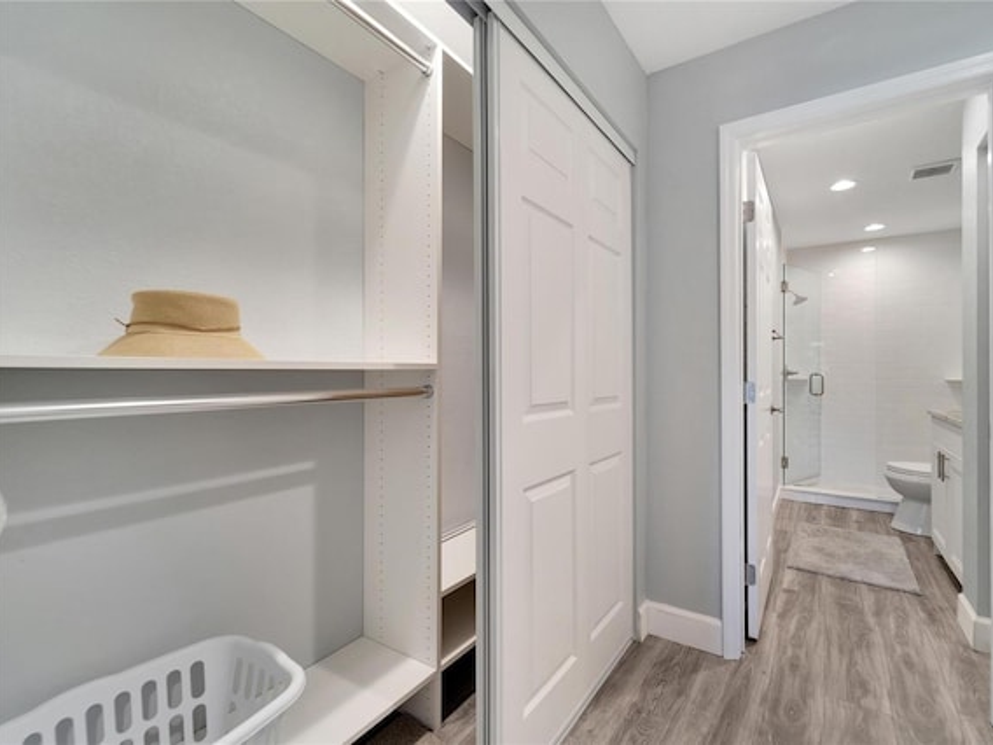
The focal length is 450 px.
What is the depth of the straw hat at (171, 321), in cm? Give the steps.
Edges: (100, 353), (262, 356)
Physical size ≈ 37.3 cm
Size in pixels = √((262 - 100)² + (356 - 353)²) = 162 px
Distance from the camera = focal length · physical size / size in pixels = 450 · 37.3 / 162 = 103.6 cm
